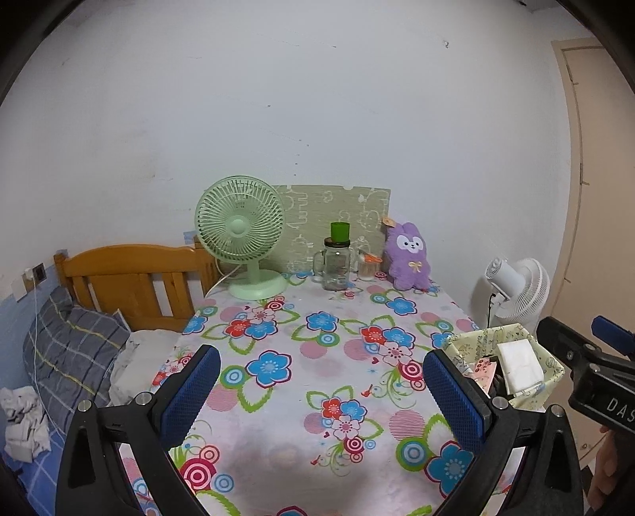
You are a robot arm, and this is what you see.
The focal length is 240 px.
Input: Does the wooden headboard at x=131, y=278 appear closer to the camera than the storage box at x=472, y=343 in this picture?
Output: Nope.
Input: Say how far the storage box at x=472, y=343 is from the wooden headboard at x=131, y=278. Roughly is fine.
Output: Around 1.07 m.
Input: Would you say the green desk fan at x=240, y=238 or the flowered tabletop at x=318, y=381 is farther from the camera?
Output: The green desk fan.
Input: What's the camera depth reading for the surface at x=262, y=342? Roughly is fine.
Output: Around 0.48 m.
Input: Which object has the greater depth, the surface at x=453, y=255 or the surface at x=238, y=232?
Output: The surface at x=453, y=255.
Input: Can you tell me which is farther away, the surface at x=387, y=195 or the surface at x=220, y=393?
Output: The surface at x=387, y=195.
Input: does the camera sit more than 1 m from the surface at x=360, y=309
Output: Nope.
